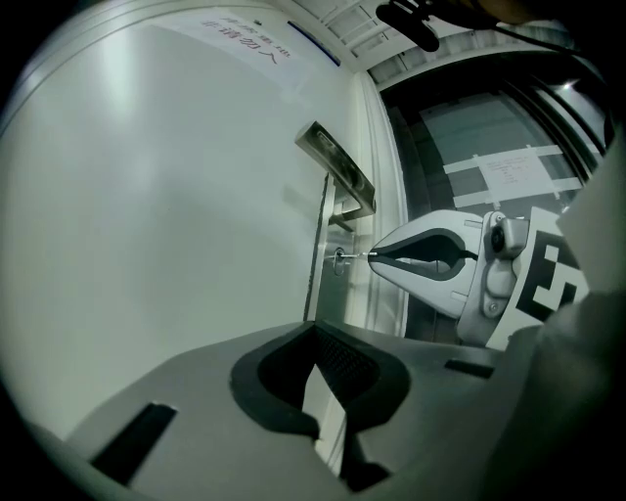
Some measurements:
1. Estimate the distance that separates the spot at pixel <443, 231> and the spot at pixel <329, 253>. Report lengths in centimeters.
12.6
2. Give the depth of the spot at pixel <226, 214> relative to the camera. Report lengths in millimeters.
113
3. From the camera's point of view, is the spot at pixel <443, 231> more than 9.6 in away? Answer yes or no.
No.
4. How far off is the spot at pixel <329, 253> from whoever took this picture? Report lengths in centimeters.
18.3
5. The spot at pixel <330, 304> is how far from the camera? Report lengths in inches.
7.0
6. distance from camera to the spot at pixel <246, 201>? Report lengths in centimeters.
12.6
